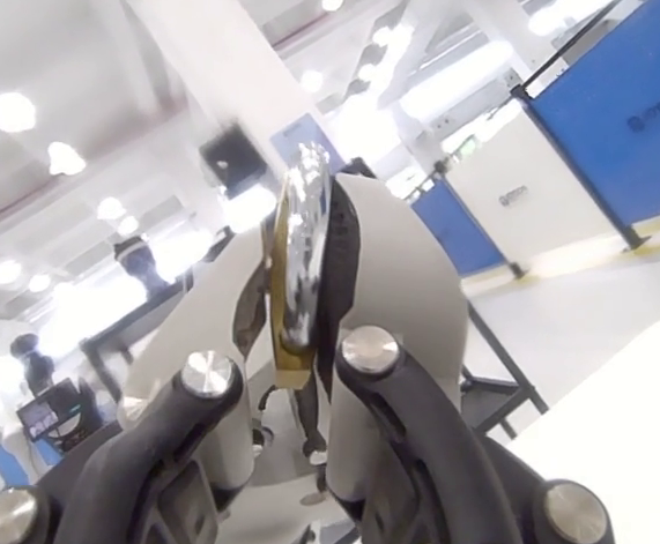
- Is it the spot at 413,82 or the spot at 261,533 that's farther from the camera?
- Of the spot at 413,82 and the spot at 261,533, the one sitting further away is the spot at 413,82.
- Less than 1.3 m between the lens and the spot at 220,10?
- No
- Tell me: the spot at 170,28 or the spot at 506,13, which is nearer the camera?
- For the spot at 170,28 versus the spot at 506,13, closer to the camera is the spot at 170,28.
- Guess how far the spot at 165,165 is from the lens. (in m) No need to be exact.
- The distance from the camera to the spot at 165,165 is 5.8 m.
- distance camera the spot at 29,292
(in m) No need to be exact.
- From where the picture was taken, the spot at 29,292 is about 6.4 m away.
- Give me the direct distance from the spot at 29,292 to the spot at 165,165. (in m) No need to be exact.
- Measured in 3D, the distance from the spot at 29,292 to the spot at 165,165 is 2.3 m.
